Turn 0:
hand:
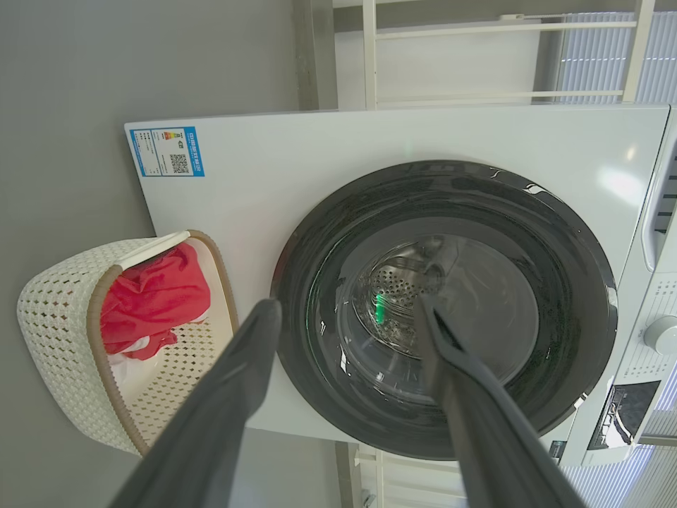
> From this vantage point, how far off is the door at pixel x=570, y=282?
39.6 centimetres.
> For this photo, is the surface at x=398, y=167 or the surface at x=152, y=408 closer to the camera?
The surface at x=398, y=167.
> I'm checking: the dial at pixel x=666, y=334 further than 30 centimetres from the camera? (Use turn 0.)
Yes.
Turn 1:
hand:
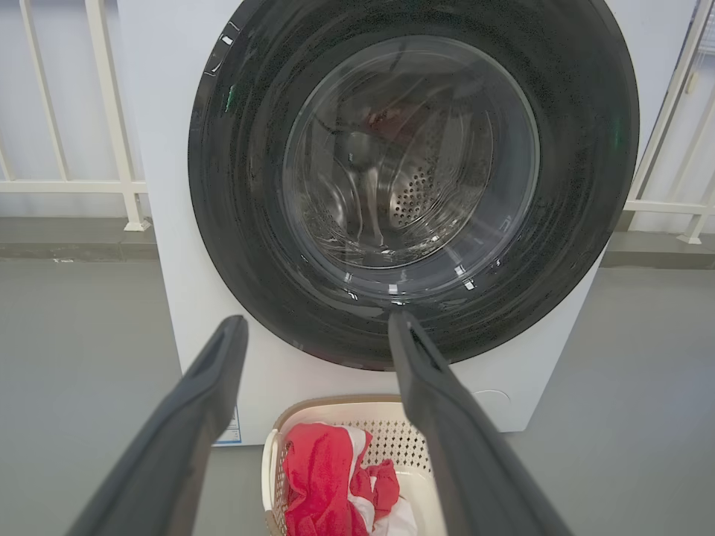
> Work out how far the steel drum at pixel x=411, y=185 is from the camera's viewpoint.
45.1 centimetres.
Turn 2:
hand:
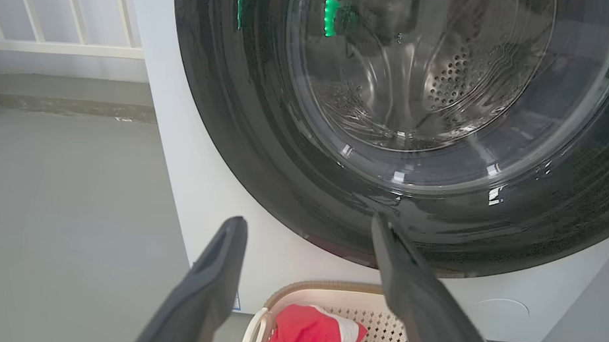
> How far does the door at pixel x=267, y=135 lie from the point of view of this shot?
32.7 centimetres.
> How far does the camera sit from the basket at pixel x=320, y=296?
46.4 centimetres.
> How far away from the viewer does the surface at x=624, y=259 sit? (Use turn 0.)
39.3 centimetres.
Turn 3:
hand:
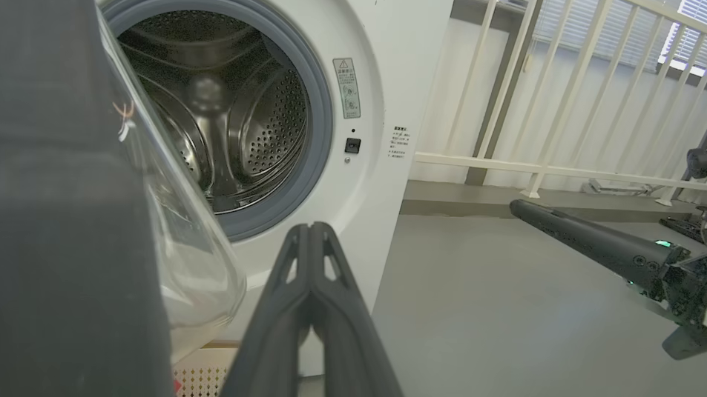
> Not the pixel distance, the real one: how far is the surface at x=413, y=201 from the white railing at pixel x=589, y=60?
79.7 centimetres.
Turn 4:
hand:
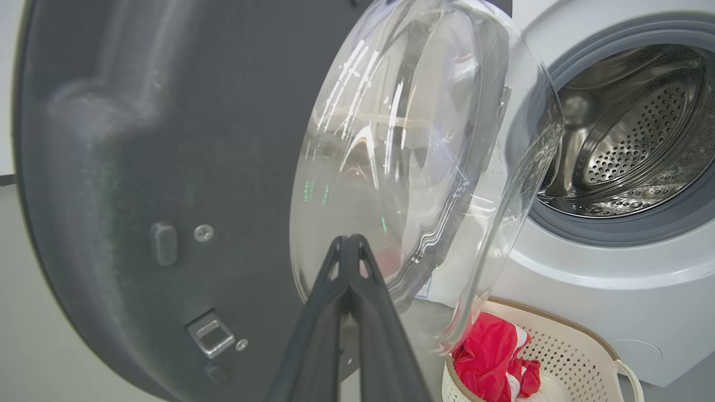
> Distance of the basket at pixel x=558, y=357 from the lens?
51.2 centimetres.
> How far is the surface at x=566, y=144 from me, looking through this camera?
63.9 centimetres.
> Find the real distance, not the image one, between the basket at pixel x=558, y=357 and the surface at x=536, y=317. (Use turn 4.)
9.5 centimetres.
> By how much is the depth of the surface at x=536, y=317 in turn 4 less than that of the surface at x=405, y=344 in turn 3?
31.5 centimetres.
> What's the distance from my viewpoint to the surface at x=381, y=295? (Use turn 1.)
48.6 centimetres.
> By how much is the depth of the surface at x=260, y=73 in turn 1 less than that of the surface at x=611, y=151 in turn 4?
29.0 centimetres.
